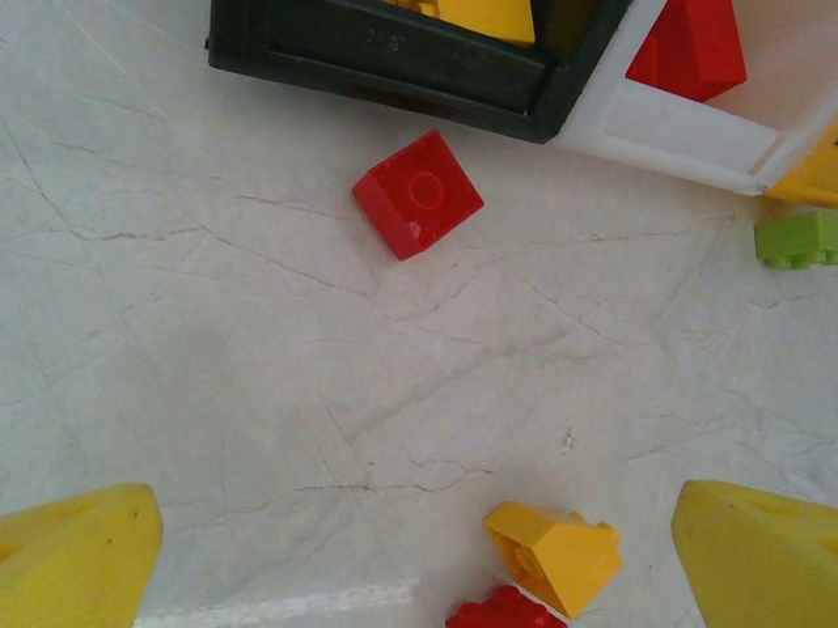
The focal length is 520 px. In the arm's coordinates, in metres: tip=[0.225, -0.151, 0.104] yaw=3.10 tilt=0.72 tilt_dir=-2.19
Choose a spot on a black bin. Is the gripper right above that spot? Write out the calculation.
Black bin: pixel (393, 66)
Going straight down, the gripper lands at: (300, 453)
Error right in the picture ≈ 0.016 m
Error up in the picture ≈ 0.120 m
Picture right, in the arm's axes = (cos(yaw), sin(yaw)) = (cos(3.10), sin(3.10)) = (-0.999, 0.042)
Picture up, in the arm's axes = (-sin(yaw), cos(yaw)) = (-0.042, -0.999)
Move = error right · picture right + error up · picture up = 0.016 · (-0.999, 0.042) + 0.120 · (-0.042, -0.999) = (-0.021, -0.119) m
Goal = tip + move = (0.225, -0.151) + (-0.021, -0.119) = (0.204, -0.270) m
Length of the move = √((-0.021)² + (-0.119)²) = 0.121 m
Lined up (within 0.02 m)? 0.121 ≥ 0.02, so no
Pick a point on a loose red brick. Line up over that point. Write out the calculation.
Loose red brick: pixel (419, 194)
Going straight down, the gripper lands at: (300, 453)
Error right in the picture ≈ 0.033 m
Error up in the picture ≈ 0.086 m
Picture right, in the arm's axes = (cos(yaw), sin(yaw)) = (cos(3.10), sin(3.10)) = (-0.999, 0.042)
Picture up, in the arm's axes = (-sin(yaw), cos(yaw)) = (-0.042, -0.999)
Move = error right · picture right + error up · picture up = 0.033 · (-0.999, 0.042) + 0.086 · (-0.042, -0.999) = (-0.037, -0.085) m
Goal = tip + move = (0.225, -0.151) + (-0.037, -0.085) = (0.188, -0.236) m
Length of the move = √((-0.037)² + (-0.085)²) = 0.093 m
Lined up already (within 0.02 m)? 0.093 ≥ 0.02, so no
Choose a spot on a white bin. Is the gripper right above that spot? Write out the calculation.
White bin: pixel (681, 131)
Going straight down, the gripper lands at: (300, 453)
Error right in the picture ≈ 0.138 m
Error up in the picture ≈ 0.121 m
Picture right, in the arm's axes = (cos(yaw), sin(yaw)) = (cos(3.10), sin(3.10)) = (-0.999, 0.042)
Picture up, in the arm's axes = (-sin(yaw), cos(yaw)) = (-0.042, -0.999)
Move = error right · picture right + error up · picture up = 0.138 · (-0.999, 0.042) + 0.121 · (-0.042, -0.999) = (-0.143, -0.115) m
Goal = tip + move = (0.225, -0.151) + (-0.143, -0.115) = (0.082, -0.266) m
Length of the move = √((-0.143)² + (-0.115)²) = 0.184 m
Lined up (within 0.02 m)? 0.184 ≥ 0.02, so no
